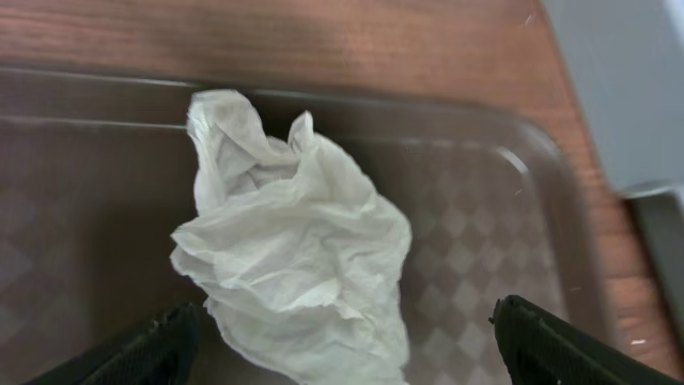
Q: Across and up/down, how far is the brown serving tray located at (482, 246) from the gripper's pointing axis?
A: Right 2.7 inches, down 1.1 inches
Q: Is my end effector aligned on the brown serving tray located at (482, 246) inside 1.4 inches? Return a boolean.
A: False
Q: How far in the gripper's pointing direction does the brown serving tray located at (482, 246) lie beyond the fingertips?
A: 2.8 inches
